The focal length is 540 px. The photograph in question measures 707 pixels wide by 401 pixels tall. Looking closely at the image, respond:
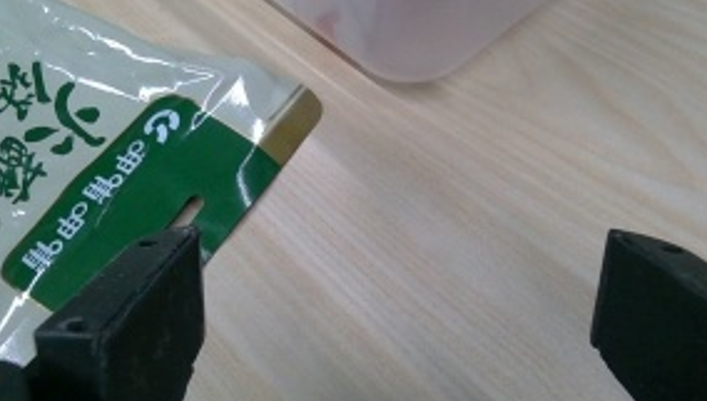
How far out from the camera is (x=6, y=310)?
5.69 inches

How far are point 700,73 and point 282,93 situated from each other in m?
0.145

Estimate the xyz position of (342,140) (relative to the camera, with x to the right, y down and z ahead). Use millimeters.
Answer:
(-4, -19, 178)

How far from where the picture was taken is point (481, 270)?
0.500 ft

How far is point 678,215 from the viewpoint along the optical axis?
0.160 metres

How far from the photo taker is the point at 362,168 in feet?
0.566

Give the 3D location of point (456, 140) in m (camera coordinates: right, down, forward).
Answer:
(0.033, -0.019, 0.177)

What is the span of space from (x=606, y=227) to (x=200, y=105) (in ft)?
0.427

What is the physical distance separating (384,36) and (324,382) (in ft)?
0.336

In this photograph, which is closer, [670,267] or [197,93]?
[670,267]

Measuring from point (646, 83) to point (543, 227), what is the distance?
0.072 meters

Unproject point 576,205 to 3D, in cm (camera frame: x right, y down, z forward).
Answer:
(6.7, 0.2, 16.3)

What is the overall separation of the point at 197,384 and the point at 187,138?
0.245 ft

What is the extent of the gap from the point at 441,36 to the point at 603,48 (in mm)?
72

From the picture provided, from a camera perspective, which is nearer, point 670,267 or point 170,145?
point 670,267

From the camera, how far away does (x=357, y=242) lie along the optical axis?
15.8 cm

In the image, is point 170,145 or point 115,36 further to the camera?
point 115,36

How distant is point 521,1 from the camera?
190mm

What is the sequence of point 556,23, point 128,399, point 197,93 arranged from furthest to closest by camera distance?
point 556,23 → point 197,93 → point 128,399

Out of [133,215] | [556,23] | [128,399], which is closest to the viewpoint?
[128,399]

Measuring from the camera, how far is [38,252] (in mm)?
152

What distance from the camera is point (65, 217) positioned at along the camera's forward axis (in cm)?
15.7

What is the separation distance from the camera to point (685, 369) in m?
0.075
